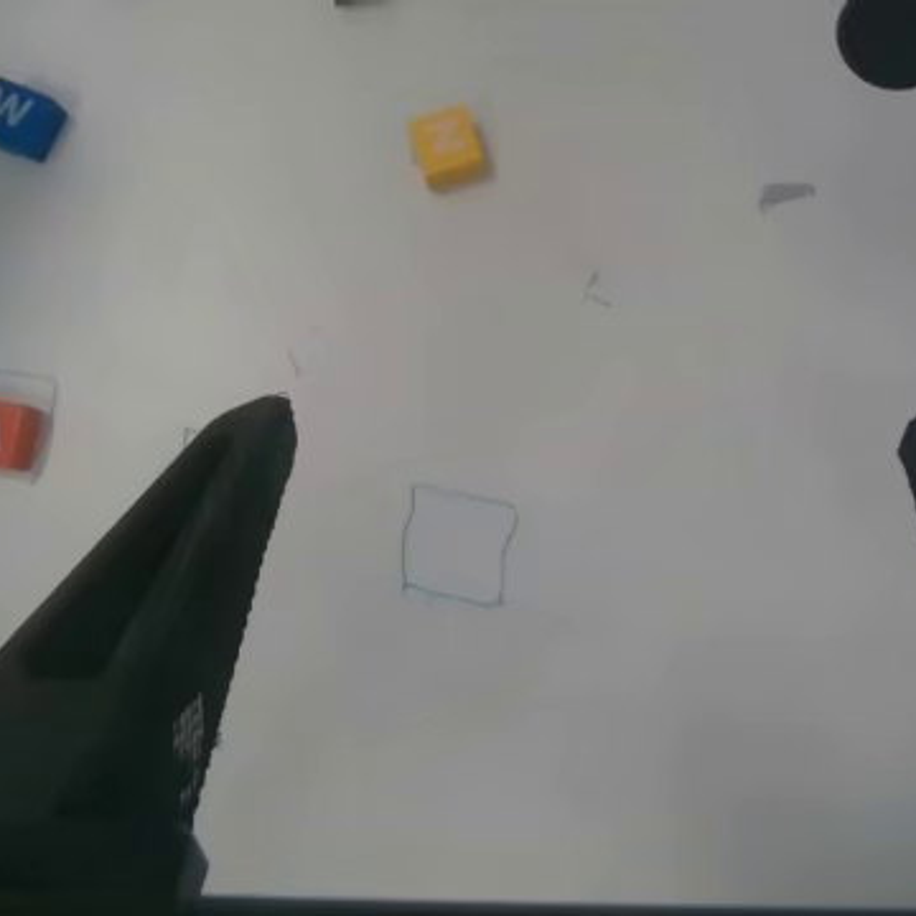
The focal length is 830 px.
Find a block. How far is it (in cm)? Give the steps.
Pixel: (21, 115)
Edge pixels: (5, 148), (35, 89)
Size in the image = sqrt((35 - 5)**2 + (148 - 89)**2) = 66 px
Real size ~ 3.2 cm
Depth = focal length * real size / size in the image = 830 * 3.2 / 66 = 40.2 cm
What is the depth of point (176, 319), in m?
0.39
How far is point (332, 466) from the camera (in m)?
0.39
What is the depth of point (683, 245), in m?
0.40
